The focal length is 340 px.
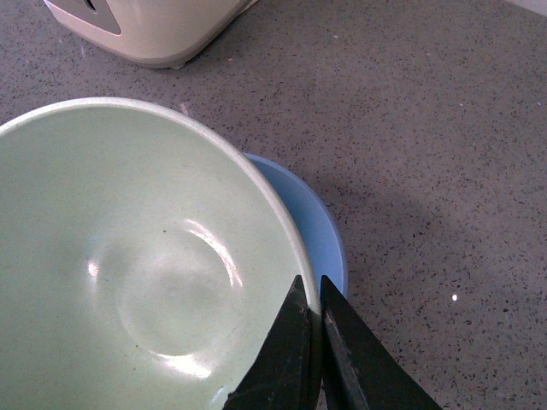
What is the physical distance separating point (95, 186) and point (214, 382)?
0.09 m

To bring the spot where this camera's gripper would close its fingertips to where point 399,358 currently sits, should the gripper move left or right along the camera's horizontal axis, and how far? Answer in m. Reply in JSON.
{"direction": "right", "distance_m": 0.068}

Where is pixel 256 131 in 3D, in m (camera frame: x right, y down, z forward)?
(-0.013, -0.062, 0.269)

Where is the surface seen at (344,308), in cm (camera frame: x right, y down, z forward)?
(1.7, 2.4, 8.3)

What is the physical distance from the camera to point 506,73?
0.932 ft

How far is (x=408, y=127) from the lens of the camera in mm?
266

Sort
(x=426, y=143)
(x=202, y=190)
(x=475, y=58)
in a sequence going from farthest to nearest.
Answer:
(x=475, y=58) → (x=426, y=143) → (x=202, y=190)

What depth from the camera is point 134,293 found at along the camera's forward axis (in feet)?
0.48

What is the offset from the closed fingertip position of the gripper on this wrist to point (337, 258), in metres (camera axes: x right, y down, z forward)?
(0.023, 0.002, 0.068)

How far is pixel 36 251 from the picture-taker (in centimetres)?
13.7

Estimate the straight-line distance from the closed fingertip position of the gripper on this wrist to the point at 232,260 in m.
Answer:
0.05

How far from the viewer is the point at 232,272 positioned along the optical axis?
0.460ft

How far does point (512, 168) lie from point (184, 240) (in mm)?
244

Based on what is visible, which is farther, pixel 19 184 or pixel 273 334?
pixel 19 184

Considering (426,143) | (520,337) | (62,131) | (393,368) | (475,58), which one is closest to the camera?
(393,368)

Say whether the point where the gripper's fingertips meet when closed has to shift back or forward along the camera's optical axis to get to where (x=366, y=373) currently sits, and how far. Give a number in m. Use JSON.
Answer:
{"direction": "back", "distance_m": 0.036}

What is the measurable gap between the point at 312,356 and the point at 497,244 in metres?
0.20

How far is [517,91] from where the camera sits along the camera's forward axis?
277 millimetres

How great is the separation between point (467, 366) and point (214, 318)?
0.16m

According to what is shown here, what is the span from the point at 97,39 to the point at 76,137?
7.92 inches

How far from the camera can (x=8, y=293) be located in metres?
0.13

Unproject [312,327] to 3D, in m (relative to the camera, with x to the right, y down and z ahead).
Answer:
(0.010, 0.029, 0.084)

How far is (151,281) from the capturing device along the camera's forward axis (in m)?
0.15

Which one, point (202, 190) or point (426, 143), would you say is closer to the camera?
point (202, 190)

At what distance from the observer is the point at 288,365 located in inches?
2.60

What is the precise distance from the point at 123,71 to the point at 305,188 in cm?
21.7

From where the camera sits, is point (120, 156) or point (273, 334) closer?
point (273, 334)
